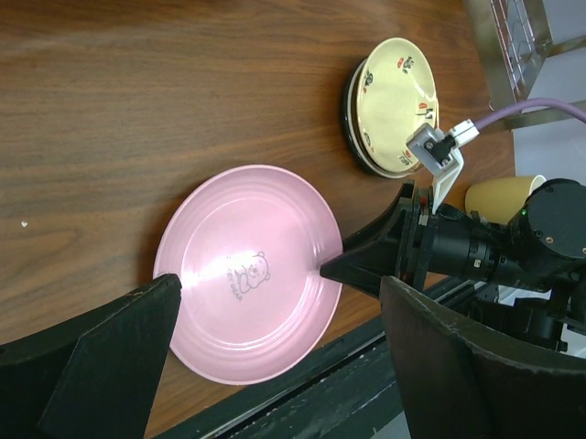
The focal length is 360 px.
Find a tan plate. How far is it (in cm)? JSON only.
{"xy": [396, 91], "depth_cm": 43.7}
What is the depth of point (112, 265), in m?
0.28
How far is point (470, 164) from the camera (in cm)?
60.5
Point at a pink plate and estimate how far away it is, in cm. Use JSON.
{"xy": [247, 242], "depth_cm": 34.2}
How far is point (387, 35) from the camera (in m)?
0.46
